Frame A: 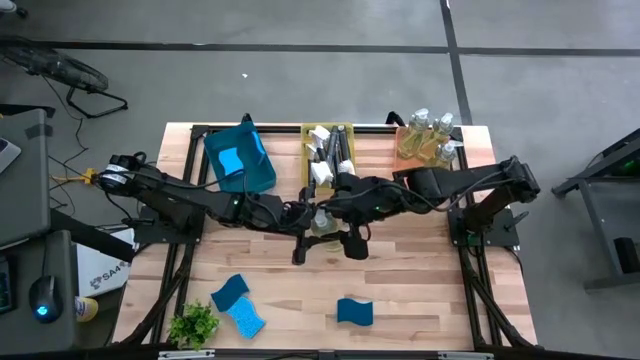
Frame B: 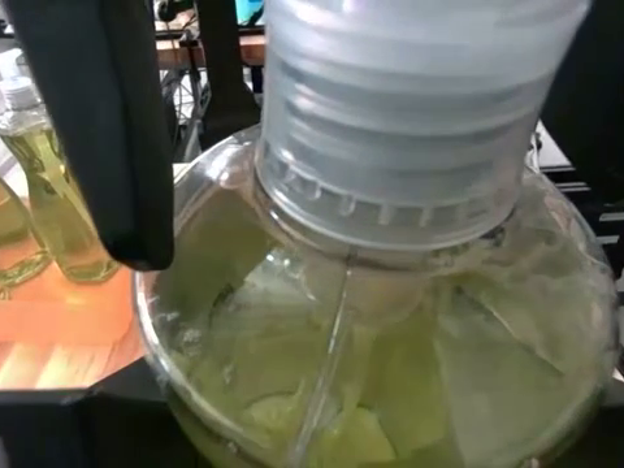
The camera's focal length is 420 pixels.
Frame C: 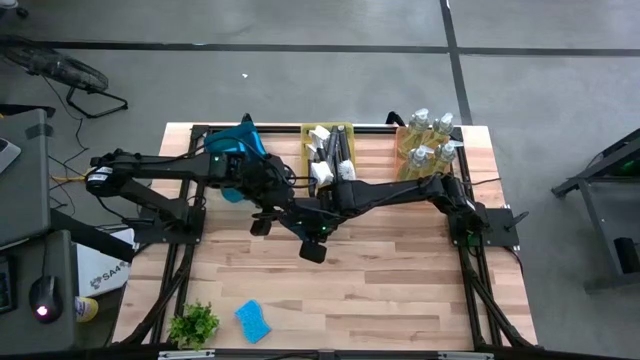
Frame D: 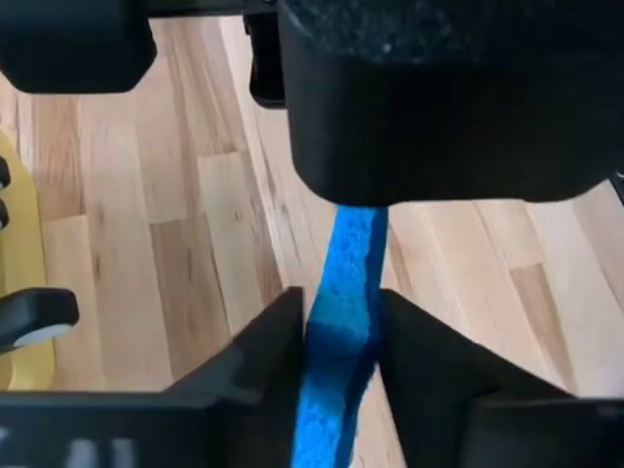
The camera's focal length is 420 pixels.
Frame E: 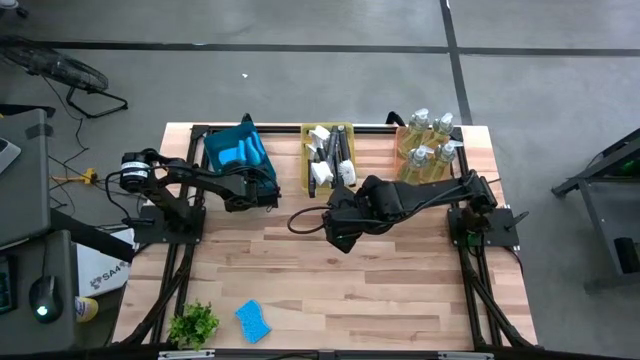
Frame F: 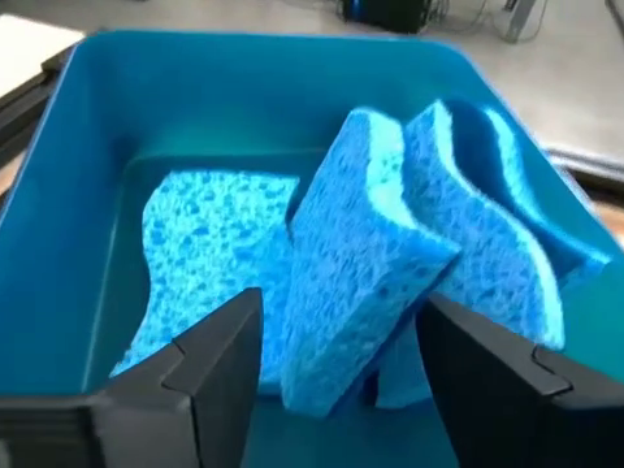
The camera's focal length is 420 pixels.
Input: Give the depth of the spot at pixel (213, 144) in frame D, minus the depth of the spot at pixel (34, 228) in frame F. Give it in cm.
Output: 21.8
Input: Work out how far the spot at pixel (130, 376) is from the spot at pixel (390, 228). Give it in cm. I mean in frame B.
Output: 4.5
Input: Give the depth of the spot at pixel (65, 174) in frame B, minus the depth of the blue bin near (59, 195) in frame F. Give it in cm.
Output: 29.0
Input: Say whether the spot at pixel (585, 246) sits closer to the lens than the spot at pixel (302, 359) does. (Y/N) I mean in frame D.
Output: N
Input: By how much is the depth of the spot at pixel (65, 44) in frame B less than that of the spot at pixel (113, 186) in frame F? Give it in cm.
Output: 16.2
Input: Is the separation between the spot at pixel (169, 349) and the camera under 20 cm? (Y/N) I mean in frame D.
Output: N
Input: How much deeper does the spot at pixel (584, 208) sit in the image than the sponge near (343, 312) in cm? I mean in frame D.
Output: 27.8
